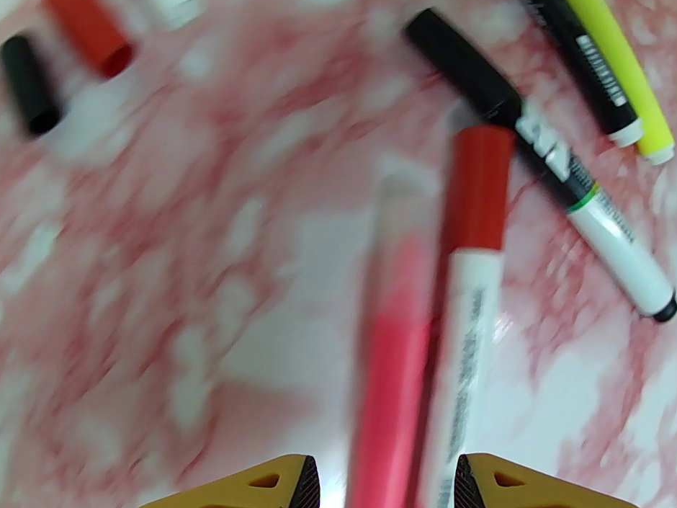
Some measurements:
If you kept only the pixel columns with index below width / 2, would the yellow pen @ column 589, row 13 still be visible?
no

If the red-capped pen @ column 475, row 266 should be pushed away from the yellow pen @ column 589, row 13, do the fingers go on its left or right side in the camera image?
right

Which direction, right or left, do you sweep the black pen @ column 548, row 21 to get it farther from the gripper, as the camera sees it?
right

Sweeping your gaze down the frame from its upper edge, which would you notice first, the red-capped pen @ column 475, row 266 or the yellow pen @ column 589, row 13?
the yellow pen

